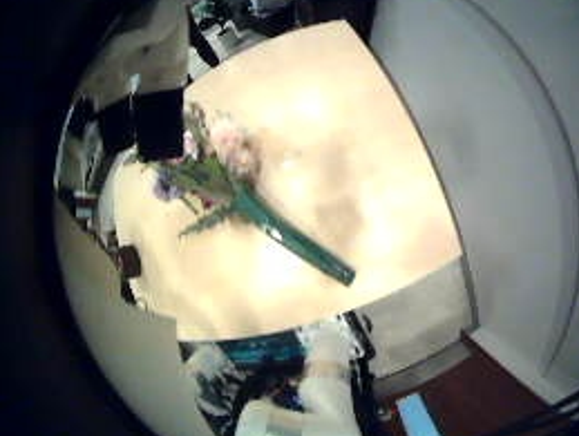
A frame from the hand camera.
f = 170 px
- farther-by the spot at (x=269, y=289) vs the spot at (x=430, y=222): 11.5 cm
- Distance (the spot at (x=385, y=343), the spot at (x=343, y=291)): 117.6 cm
- viewer distance to the spot at (x=343, y=291): 32.9 cm
- range to the spot at (x=385, y=343): 96.9 cm
